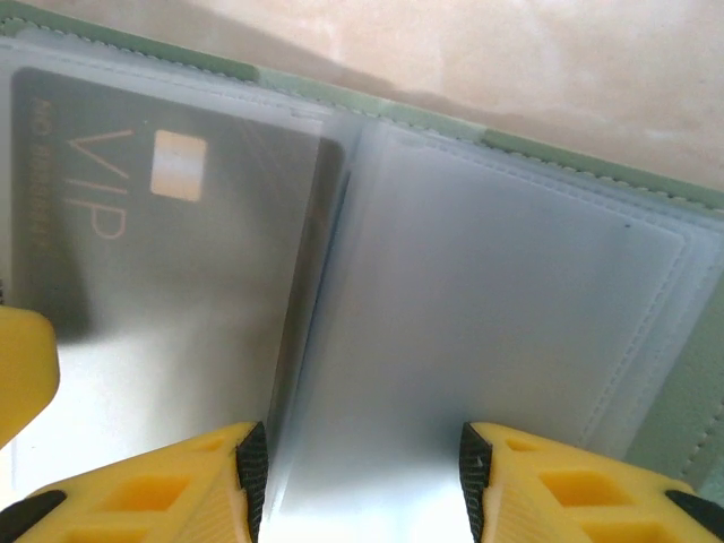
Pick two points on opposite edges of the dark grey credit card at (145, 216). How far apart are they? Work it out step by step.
Real size: about 4.6 cm
Edge pixels: (121, 321), (173, 102)
Apparent size = sqrt((173 - 121)^2 + (321 - 102)^2) = 225 px
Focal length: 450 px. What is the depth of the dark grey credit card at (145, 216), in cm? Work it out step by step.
Depth = focal length * real size / apparent size = 450 * 4.6 / 225 = 9.2 cm
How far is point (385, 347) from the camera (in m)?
0.09
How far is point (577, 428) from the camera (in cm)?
8.5
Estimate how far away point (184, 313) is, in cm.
9.0
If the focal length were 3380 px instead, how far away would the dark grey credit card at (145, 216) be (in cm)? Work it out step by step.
Depth = focal length * real size / apparent size = 3380 * 4.6 / 225 = 69.1 cm
